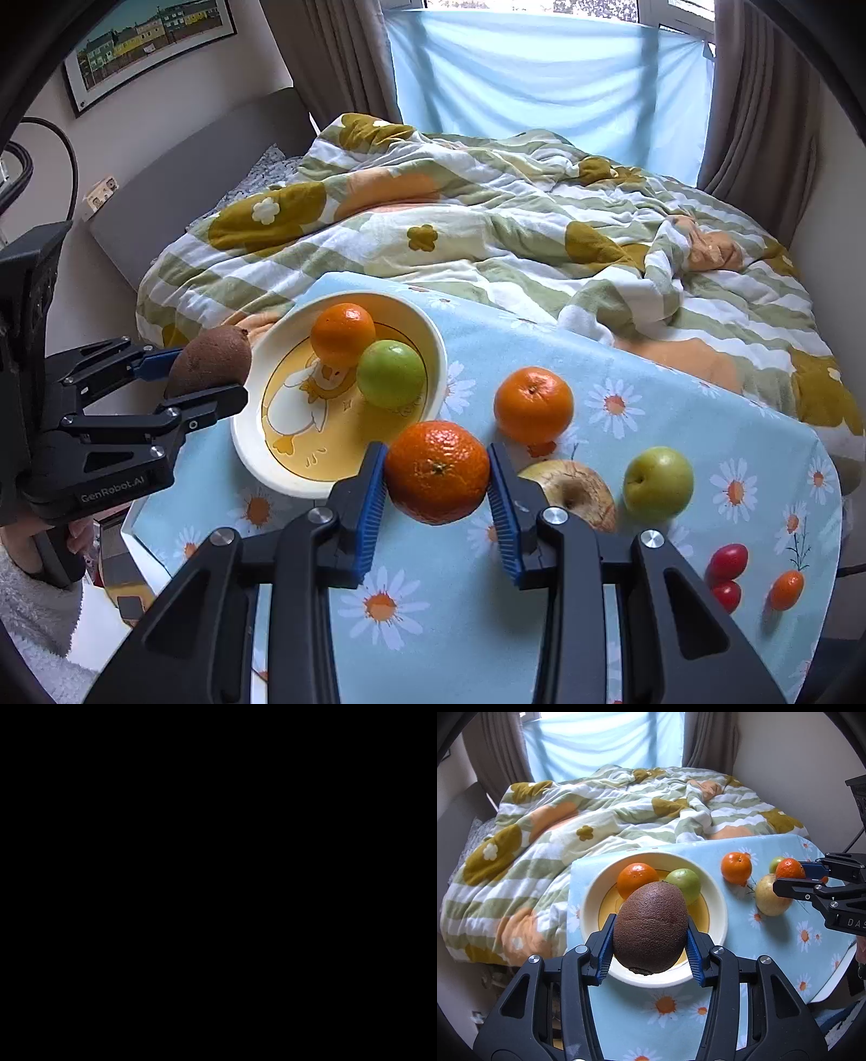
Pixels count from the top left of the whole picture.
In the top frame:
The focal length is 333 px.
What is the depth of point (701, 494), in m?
0.190
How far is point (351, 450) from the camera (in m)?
0.255
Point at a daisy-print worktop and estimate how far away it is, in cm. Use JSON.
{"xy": [433, 623], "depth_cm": 18.0}
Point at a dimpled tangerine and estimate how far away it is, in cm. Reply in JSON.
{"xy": [436, 471], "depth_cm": 9.6}
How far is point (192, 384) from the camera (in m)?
0.143
